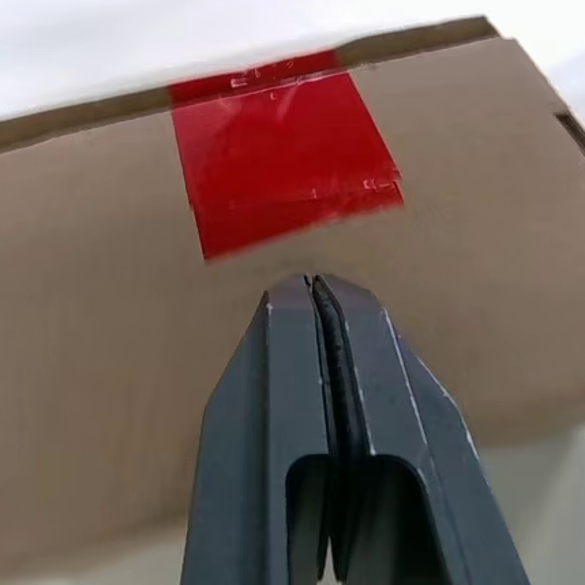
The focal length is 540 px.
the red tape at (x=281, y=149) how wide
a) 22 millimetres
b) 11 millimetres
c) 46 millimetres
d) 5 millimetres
c
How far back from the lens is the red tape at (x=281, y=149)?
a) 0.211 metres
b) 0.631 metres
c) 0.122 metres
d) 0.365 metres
c
